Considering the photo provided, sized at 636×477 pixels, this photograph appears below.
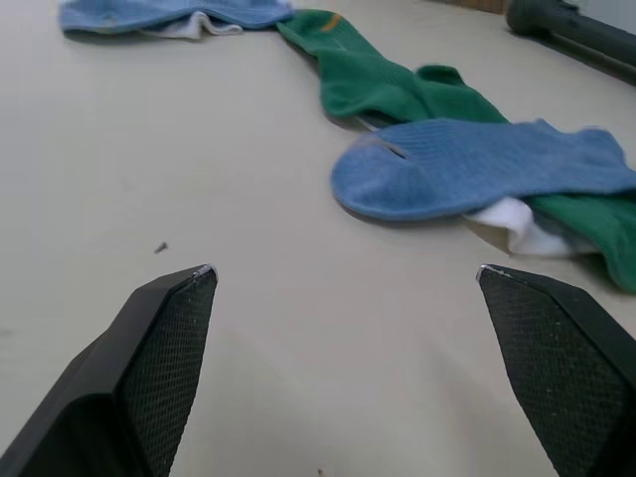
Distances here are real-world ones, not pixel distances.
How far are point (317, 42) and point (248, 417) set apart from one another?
337 mm

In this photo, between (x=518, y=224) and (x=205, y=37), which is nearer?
(x=518, y=224)

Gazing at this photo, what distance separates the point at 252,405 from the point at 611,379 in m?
0.089

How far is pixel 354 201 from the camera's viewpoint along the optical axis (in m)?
0.197

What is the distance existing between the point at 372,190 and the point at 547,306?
5.25 inches

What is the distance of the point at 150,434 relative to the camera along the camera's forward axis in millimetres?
63

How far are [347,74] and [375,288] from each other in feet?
0.595

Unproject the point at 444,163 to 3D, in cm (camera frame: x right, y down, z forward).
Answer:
(7.4, -4.4, 22.7)

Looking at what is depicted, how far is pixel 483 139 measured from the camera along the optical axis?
0.823ft

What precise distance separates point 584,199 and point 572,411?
19.0 centimetres

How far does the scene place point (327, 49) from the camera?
11.54 inches

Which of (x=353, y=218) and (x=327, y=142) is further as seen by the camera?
(x=327, y=142)

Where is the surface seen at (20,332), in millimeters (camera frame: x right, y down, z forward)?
(-102, 32, 132)

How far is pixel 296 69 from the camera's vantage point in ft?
1.035

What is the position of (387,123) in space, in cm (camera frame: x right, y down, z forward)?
(4.7, -7.7, 26.0)

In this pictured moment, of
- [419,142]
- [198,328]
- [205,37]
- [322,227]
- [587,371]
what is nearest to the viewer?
[587,371]

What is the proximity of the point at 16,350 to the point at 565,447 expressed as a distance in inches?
6.15

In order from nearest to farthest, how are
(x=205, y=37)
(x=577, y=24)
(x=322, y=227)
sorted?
1. (x=322, y=227)
2. (x=205, y=37)
3. (x=577, y=24)

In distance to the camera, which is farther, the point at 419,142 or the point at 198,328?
the point at 419,142

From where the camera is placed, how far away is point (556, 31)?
1.483 feet

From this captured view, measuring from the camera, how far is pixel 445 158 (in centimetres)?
23.0

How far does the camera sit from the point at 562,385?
0.069 m

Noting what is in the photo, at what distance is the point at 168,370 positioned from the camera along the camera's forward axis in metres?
0.070
